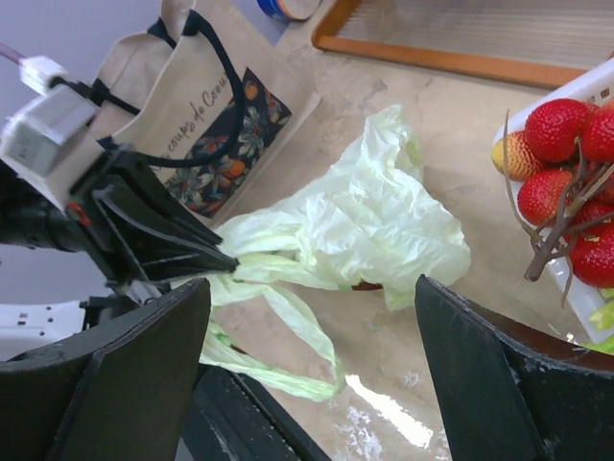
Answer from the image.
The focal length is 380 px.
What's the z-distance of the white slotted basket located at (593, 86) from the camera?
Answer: 29.0cm.
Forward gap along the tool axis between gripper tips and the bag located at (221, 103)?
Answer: It's 38.9cm.
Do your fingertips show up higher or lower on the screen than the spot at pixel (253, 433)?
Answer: In the picture, the fingertips appear higher than the spot at pixel (253, 433).
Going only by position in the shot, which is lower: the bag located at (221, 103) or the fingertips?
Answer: In the shot, the fingertips appear lower than the bag located at (221, 103).
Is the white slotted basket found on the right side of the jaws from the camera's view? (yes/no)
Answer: yes
